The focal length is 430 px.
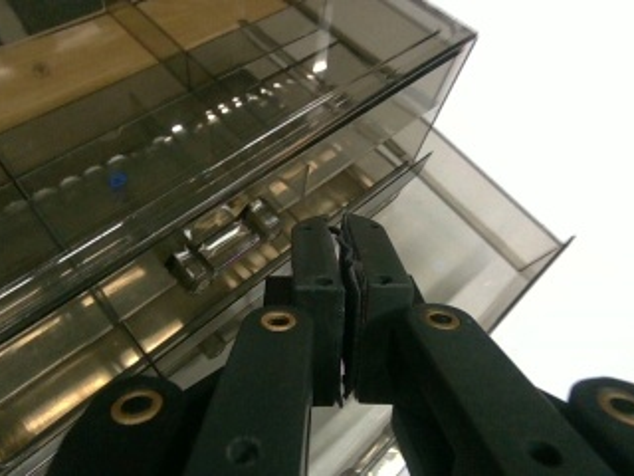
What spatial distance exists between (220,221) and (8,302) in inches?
2.10

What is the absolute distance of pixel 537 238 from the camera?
178 millimetres

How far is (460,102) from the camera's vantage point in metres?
0.30

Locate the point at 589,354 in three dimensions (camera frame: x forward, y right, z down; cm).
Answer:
(21.8, 13.4, 5.7)

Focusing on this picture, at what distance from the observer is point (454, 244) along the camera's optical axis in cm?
23.8

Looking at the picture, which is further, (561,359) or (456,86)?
(456,86)

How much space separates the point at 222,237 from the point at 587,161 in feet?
0.86

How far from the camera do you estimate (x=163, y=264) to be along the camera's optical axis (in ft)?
0.38

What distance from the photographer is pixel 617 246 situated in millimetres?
254

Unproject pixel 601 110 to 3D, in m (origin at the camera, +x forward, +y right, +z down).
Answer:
(0.312, 0.199, -0.090)

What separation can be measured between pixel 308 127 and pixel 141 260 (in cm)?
5.9

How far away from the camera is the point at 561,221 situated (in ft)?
0.84

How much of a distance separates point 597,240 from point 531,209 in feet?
0.13

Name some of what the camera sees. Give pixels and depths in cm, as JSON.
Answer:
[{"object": "small metal drawer handle", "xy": [220, 246], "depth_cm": 12.0}]

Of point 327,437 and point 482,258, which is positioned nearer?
point 327,437

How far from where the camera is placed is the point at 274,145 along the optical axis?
120mm

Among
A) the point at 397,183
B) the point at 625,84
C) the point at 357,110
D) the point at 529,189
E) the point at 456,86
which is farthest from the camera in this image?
the point at 625,84

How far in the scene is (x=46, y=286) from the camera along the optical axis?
9.4cm
